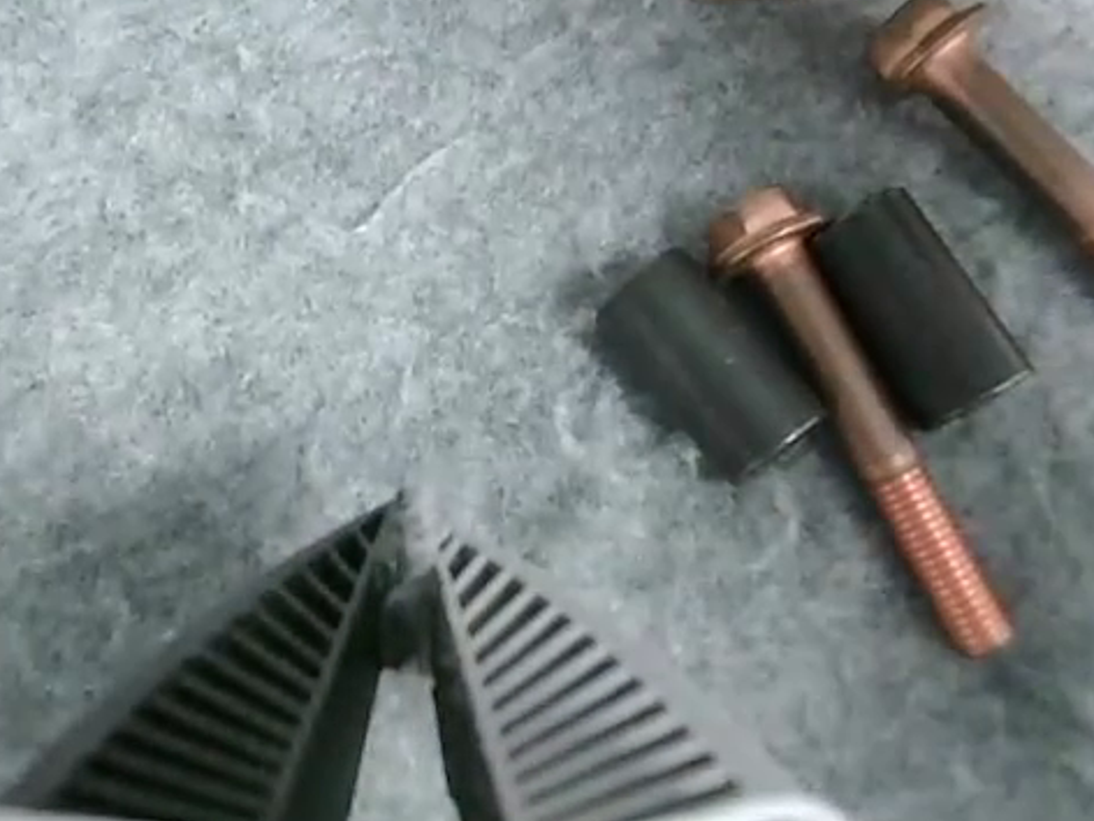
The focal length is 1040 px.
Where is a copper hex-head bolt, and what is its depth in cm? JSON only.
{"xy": [761, 233], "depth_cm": 15.3}
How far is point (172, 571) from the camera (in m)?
0.163
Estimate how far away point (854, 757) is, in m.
0.147
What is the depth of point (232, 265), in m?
0.176
